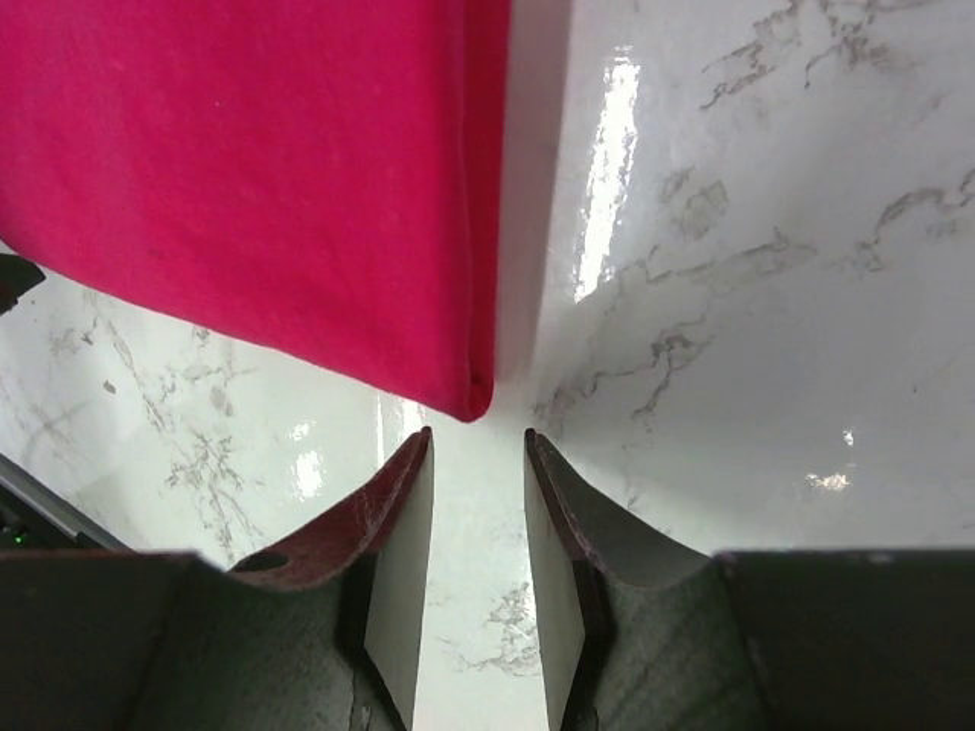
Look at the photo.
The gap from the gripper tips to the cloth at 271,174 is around 0.08 meters.
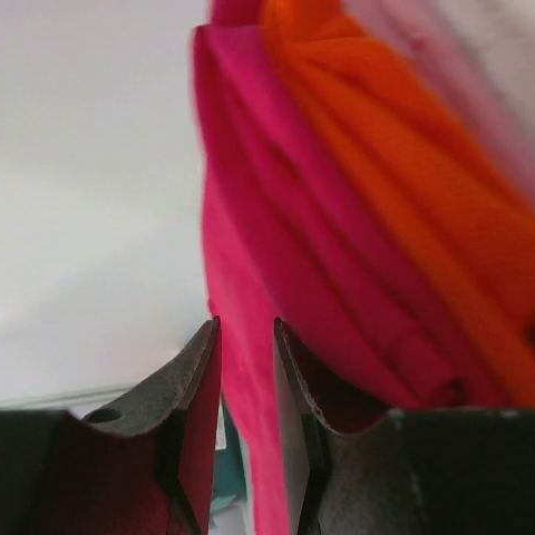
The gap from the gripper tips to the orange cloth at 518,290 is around 0.08 meters.
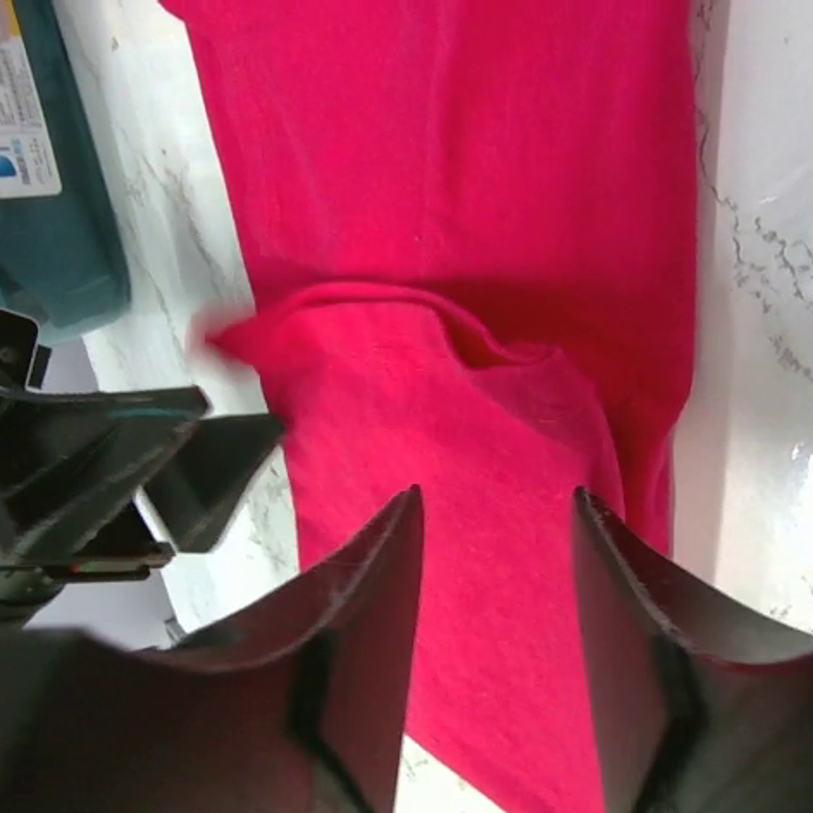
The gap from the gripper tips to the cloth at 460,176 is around 0.09 meters.
